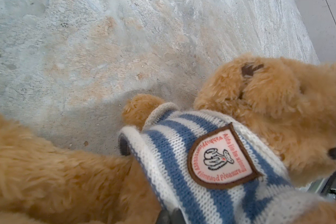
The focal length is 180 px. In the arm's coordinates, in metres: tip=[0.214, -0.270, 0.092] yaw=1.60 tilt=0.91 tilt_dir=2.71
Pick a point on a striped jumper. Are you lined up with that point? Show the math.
Striped jumper: pixel (214, 195)
Going straight down, the gripper lands at: (120, 202)
Error right in the image: about 0.020 m
Error up in the image: about 0.010 m
Image right, in the arm's axes = (cos(yaw), sin(yaw)) = (cos(1.60), sin(1.60)) = (-0.029, 1.000)
Image up, in the arm's axes = (-sin(yaw), cos(yaw)) = (-1.000, -0.029)
Move = error right * image right + error up * image up = 0.020 * (-0.029, 1.000) + 0.010 * (-1.000, -0.029) = (-0.011, 0.020) m
New position = tip + move = (0.214, -0.270) + (-0.011, 0.020) = (0.203, -0.250) m
Length of the move = sqrt((-0.011)^2 + 0.020^2) = 0.023 m
Lined up (within 0.02 m)? 0.023 >= 0.02, so no
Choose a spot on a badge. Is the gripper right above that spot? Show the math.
Badge: pixel (222, 158)
Going straight down, the gripper lands at: (120, 202)
Error right in the image: about 0.028 m
Error up in the image: about 0.029 m
Image right, in the arm's axes = (cos(yaw), sin(yaw)) = (cos(1.60), sin(1.60)) = (-0.029, 1.000)
Image up, in the arm's axes = (-sin(yaw), cos(yaw)) = (-1.000, -0.029)
Move = error right * image right + error up * image up = 0.028 * (-0.029, 1.000) + 0.029 * (-1.000, -0.029) = (-0.030, 0.027) m
New position = tip + move = (0.214, -0.270) + (-0.030, 0.027) = (0.184, -0.243) m
Length of the move = sqrt((-0.030)^2 + 0.027^2) = 0.040 m
Lined up (within 0.02 m)? 0.040 >= 0.02, so no
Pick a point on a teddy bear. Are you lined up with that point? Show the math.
Teddy bear: pixel (285, 98)
Going straight down, the gripper lands at: (120, 202)
Error right in the image: about 0.060 m
Error up in the image: about 0.061 m
Image right, in the arm's axes = (cos(yaw), sin(yaw)) = (cos(1.60), sin(1.60)) = (-0.029, 1.000)
Image up, in the arm's axes = (-sin(yaw), cos(yaw)) = (-1.000, -0.029)
Move = error right * image right + error up * image up = 0.060 * (-0.029, 1.000) + 0.061 * (-1.000, -0.029) = (-0.063, 0.058) m
New position = tip + move = (0.214, -0.270) + (-0.063, 0.058) = (0.151, -0.212) m
Length of the move = sqrt((-0.063)^2 + 0.058^2) = 0.086 m
Lined up (within 0.02 m)? 0.086 >= 0.02, so no
